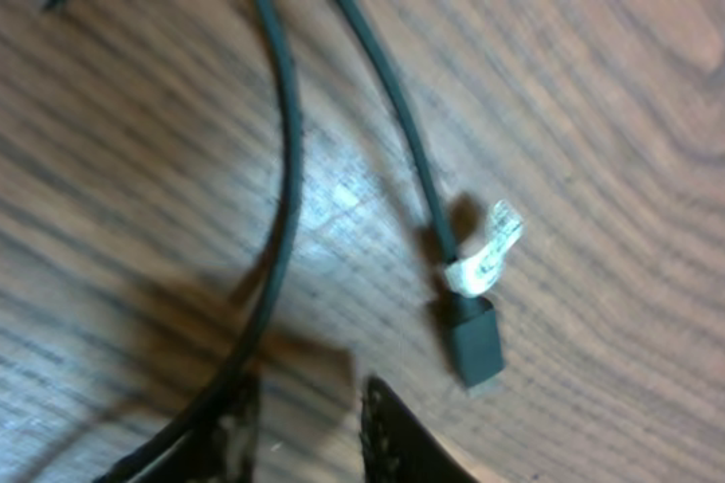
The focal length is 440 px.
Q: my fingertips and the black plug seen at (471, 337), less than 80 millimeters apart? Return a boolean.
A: true
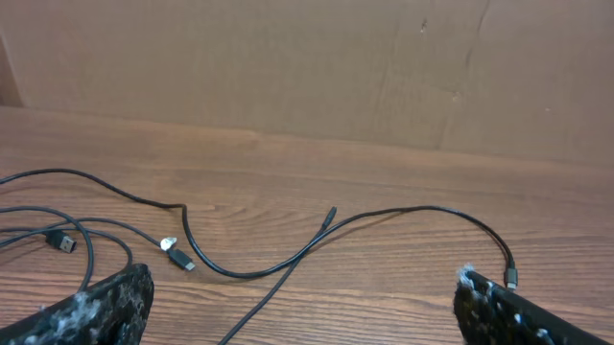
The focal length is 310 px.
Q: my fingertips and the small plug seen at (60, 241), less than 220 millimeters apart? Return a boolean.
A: false
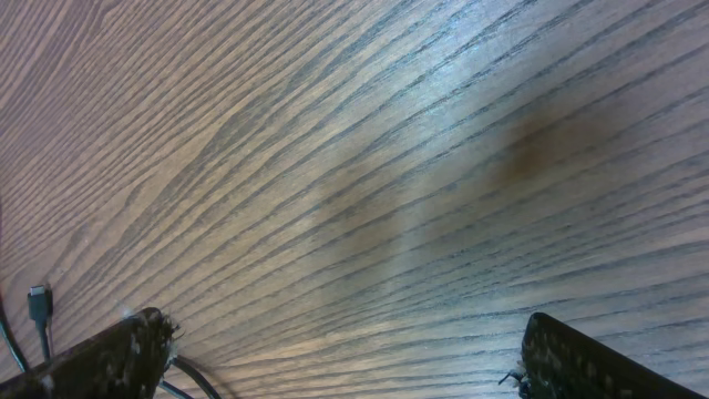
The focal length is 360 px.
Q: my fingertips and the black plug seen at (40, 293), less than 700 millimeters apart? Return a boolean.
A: true
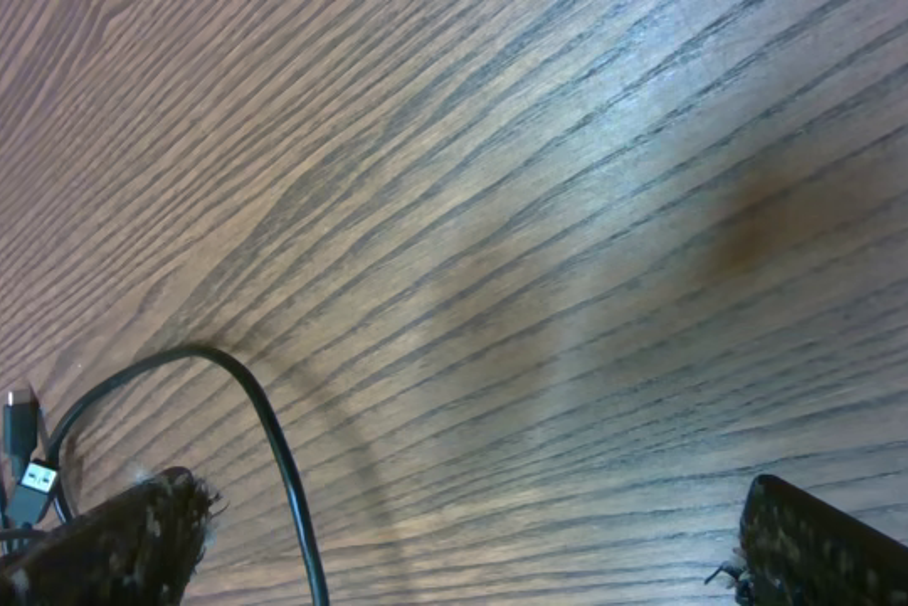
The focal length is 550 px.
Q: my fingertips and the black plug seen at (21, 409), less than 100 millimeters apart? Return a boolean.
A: false
